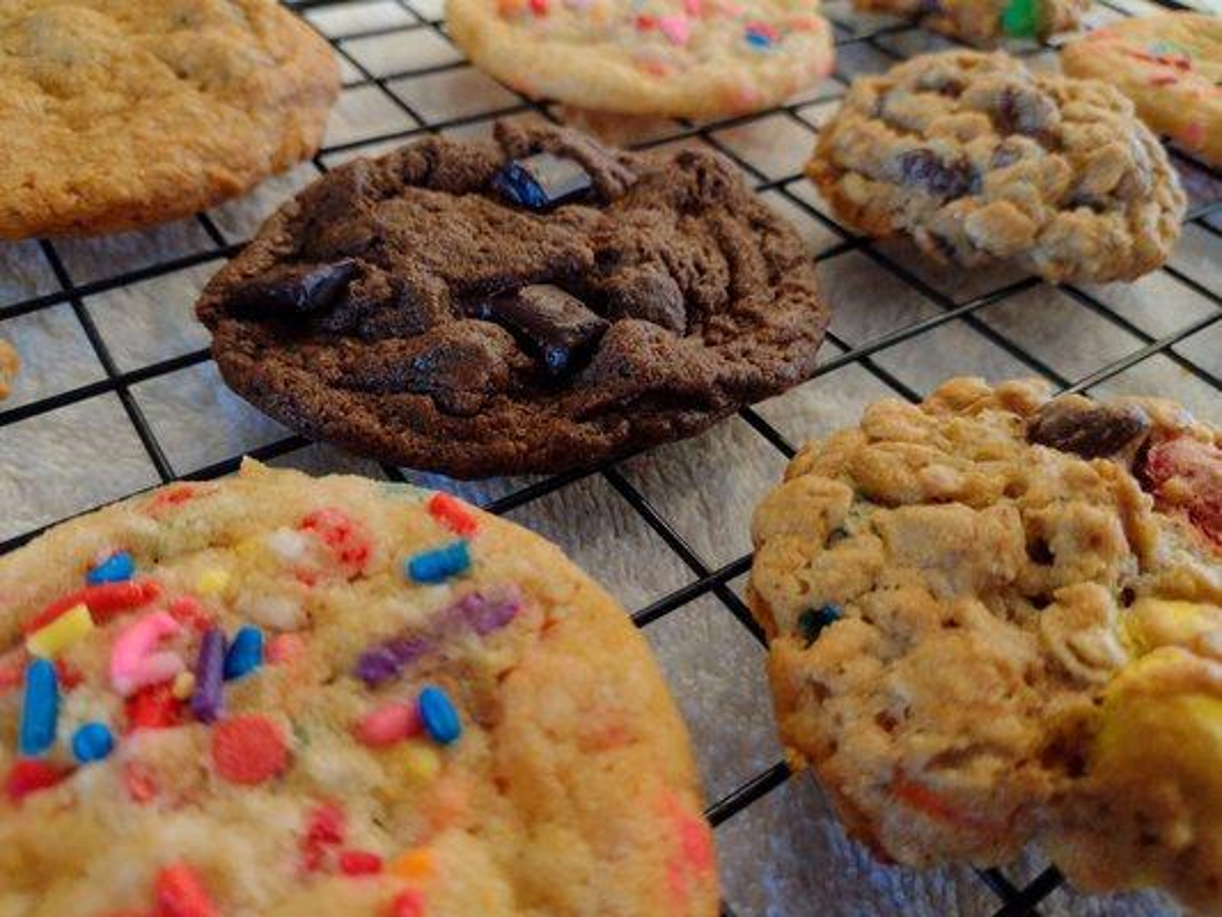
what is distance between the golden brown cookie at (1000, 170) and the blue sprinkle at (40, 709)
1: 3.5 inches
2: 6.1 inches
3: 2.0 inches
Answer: 2
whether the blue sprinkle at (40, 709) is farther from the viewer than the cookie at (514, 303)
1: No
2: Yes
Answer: 1
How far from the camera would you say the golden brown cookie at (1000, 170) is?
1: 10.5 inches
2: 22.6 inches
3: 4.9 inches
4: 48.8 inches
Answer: 1
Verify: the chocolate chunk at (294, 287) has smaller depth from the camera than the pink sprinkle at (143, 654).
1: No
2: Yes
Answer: 1
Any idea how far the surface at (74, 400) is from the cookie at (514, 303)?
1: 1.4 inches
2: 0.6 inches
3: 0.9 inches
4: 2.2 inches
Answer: 4
